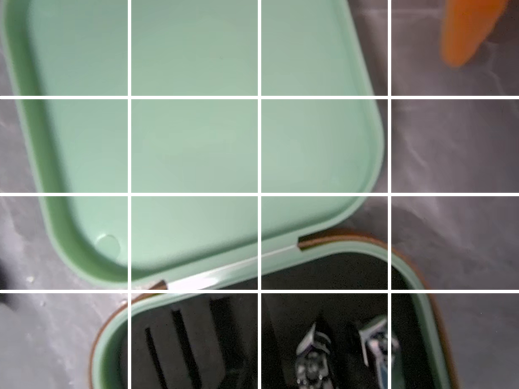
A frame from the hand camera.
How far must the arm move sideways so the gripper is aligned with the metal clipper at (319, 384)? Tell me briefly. Looks like 1.1 centimeters right.
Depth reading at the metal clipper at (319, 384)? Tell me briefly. That's 9.2 centimeters.
